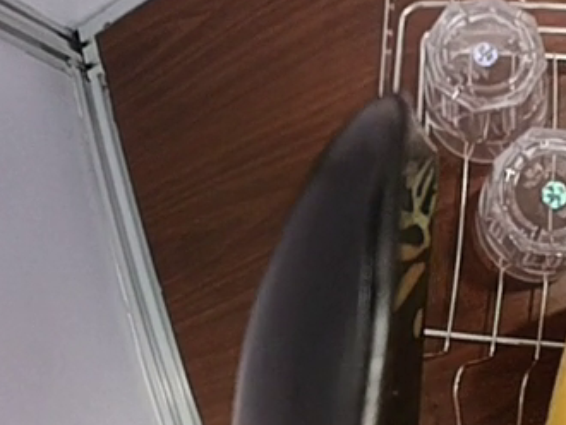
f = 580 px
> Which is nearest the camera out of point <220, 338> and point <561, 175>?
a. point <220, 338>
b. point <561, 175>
b
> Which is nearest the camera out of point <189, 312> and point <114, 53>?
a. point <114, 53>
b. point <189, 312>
b
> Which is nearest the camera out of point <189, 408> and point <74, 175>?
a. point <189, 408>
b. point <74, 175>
a
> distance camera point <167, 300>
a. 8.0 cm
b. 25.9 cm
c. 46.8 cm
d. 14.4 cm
c
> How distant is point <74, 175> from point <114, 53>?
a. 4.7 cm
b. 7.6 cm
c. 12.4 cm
c
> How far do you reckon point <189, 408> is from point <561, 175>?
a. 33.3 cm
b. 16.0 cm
a
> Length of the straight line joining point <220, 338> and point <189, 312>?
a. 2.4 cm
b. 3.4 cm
b
